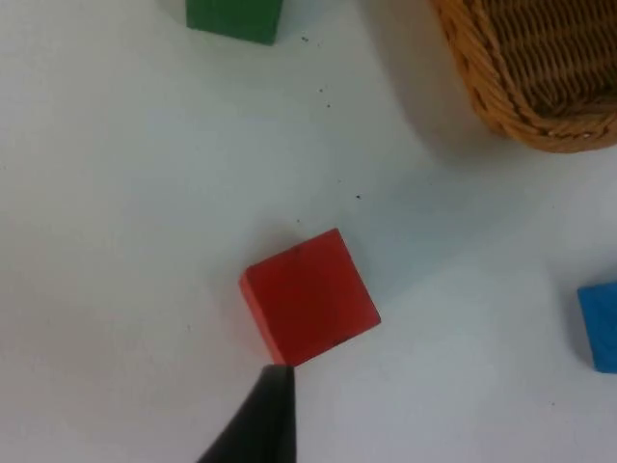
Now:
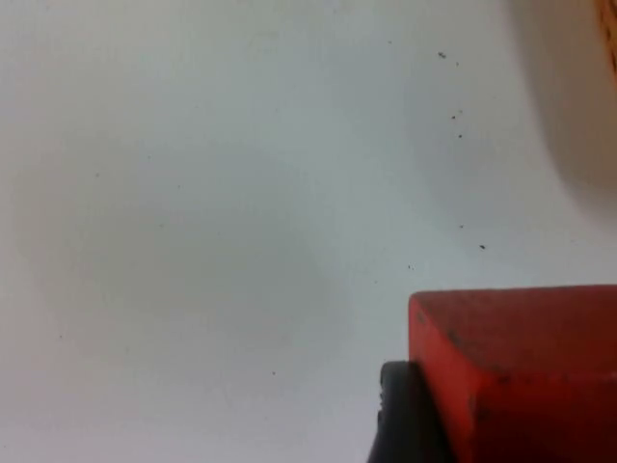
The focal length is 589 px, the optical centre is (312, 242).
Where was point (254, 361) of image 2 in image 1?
[173, 319]
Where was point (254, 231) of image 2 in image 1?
[161, 206]
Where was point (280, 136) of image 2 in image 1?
[175, 121]
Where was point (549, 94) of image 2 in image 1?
[400, 67]
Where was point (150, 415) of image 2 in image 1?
[82, 378]
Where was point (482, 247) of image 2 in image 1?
[358, 197]
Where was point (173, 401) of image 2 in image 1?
[102, 364]
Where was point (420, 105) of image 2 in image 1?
[295, 85]
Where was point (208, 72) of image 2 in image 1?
[103, 70]
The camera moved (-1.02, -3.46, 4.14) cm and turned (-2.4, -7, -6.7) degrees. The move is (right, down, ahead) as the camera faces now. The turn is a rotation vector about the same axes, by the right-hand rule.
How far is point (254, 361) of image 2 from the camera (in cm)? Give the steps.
In image 1: (173, 319)
Lens distortion: small
Without the rotation = (173, 319) rotated by (2.4, 7, 6.7) degrees = (241, 281)
Shift in y = 281 − 361 = -80 px
Pixels from centre = 281 − 242 = 39 px
Depth = (focal length × move down − pixels from centre × move ahead) / shift = (589 × (-3.46) − 39 × 4.14) / (-80) = (-2037.94 − 161.46) / (-80) = -2199.4 / (-80) = 27.5 cm
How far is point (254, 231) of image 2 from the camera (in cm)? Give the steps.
In image 1: (161, 206)
Lens distortion: small
Without the rotation = (161, 206) rotated by (2.4, 7, 6.7) degrees = (242, 169)
Shift in y = 169 − 231 = -62 px
Pixels from centre = 169 − 242 = -73 px
Depth = (focal length × move down − pixels from centre × move ahead) / shift = (589 × (-3.46) − (-73) × 4.14) / (-62) = (-2037.94 − (-302.22)) / (-62) = -1735.72 / (-62) = 28.0 cm
